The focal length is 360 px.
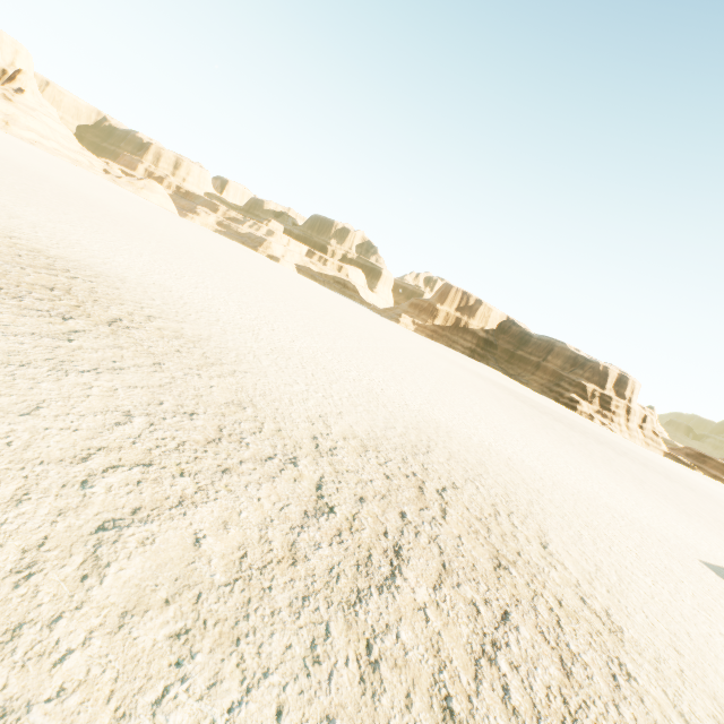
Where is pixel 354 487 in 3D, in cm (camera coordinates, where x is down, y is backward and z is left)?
(144, -418, 8)

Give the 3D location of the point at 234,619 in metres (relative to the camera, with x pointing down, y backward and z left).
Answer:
(1.49, -2.09, 0.74)

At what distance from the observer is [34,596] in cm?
174

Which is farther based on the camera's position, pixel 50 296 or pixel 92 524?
pixel 50 296

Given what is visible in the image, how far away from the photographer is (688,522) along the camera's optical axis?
42.6 feet

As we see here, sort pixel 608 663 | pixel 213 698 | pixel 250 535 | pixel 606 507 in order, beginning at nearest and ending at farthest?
1. pixel 213 698
2. pixel 250 535
3. pixel 608 663
4. pixel 606 507

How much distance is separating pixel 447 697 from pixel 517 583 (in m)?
1.99

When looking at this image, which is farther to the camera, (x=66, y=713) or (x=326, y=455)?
(x=326, y=455)

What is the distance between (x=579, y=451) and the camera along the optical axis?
17.7 metres

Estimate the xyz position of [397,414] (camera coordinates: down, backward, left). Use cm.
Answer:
(119, -820, -81)

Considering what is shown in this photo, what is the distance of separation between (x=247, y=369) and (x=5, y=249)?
4737 mm

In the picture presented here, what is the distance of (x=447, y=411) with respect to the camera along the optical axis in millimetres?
11484

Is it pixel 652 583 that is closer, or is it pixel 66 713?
pixel 66 713

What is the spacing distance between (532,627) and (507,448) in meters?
7.52

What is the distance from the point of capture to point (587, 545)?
5926 mm

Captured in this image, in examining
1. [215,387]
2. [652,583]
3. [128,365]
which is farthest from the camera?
[652,583]

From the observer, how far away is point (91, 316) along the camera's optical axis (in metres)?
5.32

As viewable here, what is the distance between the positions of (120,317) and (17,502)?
14.5 feet

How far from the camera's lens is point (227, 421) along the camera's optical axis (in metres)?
4.25

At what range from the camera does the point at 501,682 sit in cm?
255

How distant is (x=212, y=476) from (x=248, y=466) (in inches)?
17.5

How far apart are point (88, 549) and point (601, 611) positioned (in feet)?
16.7

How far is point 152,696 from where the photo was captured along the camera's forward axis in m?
1.60
